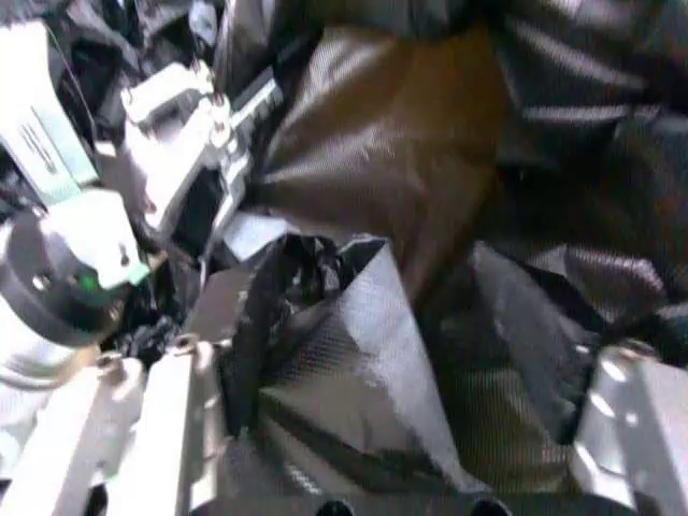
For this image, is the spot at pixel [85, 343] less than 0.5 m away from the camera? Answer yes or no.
Yes.
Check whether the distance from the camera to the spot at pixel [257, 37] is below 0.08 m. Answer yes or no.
No.
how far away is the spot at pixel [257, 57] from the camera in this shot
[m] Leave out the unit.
0.184
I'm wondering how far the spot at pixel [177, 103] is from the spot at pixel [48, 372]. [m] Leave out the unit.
0.136
